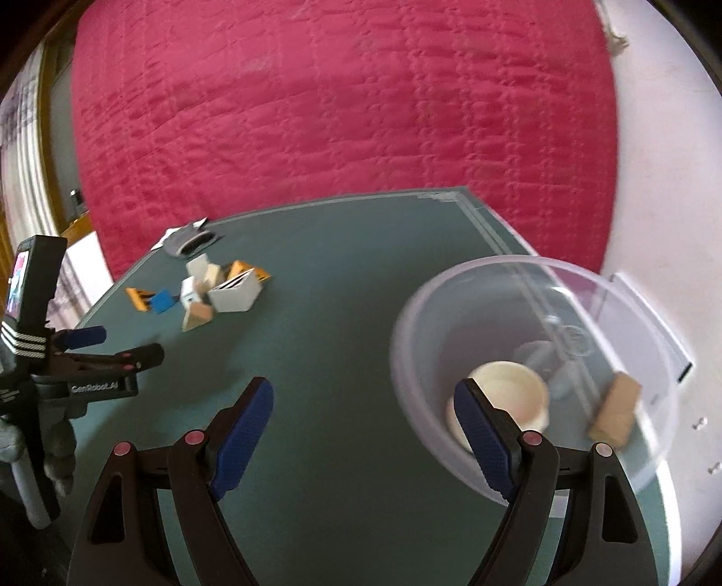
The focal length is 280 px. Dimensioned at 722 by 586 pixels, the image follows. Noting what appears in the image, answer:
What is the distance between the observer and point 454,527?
0.345 feet

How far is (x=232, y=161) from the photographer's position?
21.57 inches

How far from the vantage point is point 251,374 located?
211 millimetres

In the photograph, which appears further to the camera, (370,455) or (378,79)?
(378,79)

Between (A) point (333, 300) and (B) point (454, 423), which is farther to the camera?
(A) point (333, 300)

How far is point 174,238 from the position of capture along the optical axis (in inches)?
19.97

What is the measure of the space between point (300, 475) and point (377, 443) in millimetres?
51

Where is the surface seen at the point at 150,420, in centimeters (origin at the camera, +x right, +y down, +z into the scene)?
(-18.4, 10.0, 17.5)

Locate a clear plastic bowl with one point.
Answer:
(405, 315)

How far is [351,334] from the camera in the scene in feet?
0.775

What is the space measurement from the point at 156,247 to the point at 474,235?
711mm

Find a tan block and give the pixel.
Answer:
(616, 410)

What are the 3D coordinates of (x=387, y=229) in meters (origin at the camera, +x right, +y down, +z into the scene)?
(0.038, -0.113, 0.403)

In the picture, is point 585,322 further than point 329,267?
No

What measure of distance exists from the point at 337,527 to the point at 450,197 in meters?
0.543

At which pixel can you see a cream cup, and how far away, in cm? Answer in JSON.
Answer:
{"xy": [505, 387], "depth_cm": 14.9}

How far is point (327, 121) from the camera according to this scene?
0.501m

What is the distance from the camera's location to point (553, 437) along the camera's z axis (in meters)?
0.130

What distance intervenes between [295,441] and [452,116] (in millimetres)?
631

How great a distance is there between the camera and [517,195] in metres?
0.554
